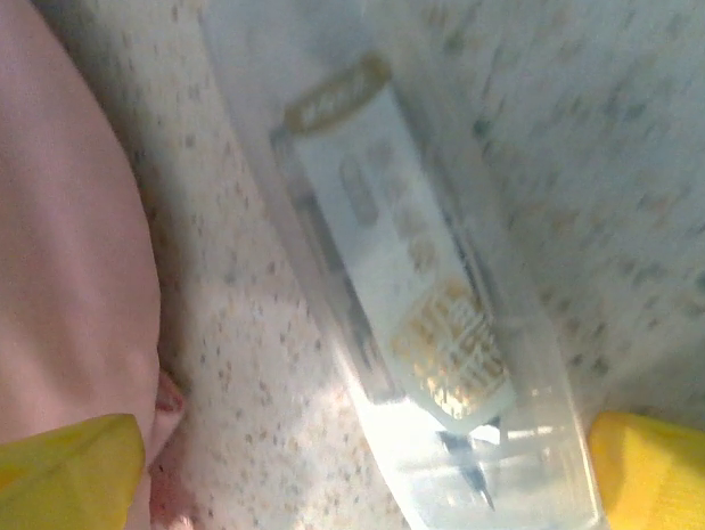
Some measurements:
Prompt: Estimate the distance that separates the surface at <546, 184> and the surface at <126, 378>. Measure in mm. Number only.
Response: 121

Prompt: What's the camera's distance to the surface at <150, 421> (mm)? Number only.
Response: 134

Prompt: How far back from the lens is the surface at <484, 341> (mm)? Number only.
Response: 93

Prompt: Report the depth value at the surface at <126, 378>. Measure in mm. Number only.
Response: 128

Prompt: What distance is the surface at <619, 26> from the camera at (mm)? Number only.
Response: 78

Prompt: What depth would a depth sensor at the camera report for the surface at <604, 415> (mm)? Number only.
Response: 86

